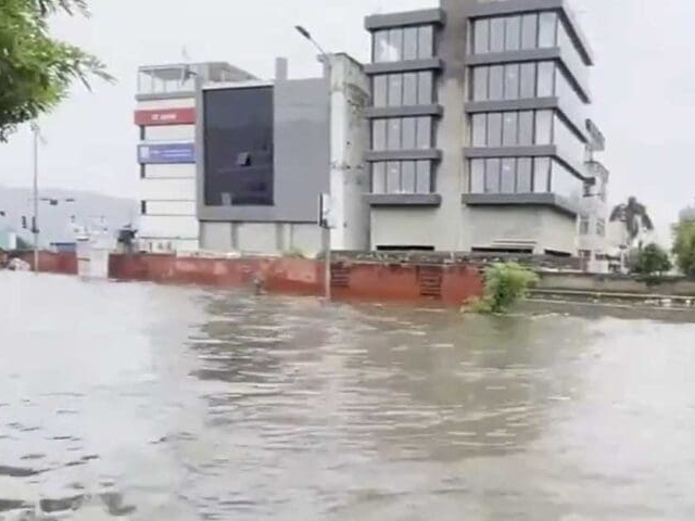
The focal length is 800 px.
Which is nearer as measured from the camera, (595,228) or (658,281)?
(658,281)

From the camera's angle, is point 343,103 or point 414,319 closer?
point 414,319

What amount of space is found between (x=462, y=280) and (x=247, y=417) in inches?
902

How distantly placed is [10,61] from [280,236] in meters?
54.0

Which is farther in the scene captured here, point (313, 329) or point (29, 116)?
point (313, 329)

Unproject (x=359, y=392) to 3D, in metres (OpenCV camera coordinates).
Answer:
(0.16, 1.72, 10.45)

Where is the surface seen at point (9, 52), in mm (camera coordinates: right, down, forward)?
(-1395, -858, 3360)

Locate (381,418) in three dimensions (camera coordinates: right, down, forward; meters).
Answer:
(0.38, 1.74, 8.83)

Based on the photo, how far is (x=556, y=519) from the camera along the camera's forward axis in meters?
5.42

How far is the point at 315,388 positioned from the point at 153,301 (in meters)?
19.2

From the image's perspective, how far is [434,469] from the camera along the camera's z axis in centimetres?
667

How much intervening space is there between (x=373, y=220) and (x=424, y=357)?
127ft

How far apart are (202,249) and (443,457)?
180 ft

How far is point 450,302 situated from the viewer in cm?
3044

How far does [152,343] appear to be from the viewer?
51.2 feet

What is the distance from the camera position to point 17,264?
59874mm

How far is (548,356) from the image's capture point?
48.7 ft

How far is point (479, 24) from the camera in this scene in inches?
1921

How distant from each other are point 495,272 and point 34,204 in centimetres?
5177

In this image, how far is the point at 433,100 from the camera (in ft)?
163

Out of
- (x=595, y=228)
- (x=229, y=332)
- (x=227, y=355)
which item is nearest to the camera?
(x=227, y=355)

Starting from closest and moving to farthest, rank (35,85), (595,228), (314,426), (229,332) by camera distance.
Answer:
(35,85)
(314,426)
(229,332)
(595,228)

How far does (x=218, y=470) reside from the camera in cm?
654
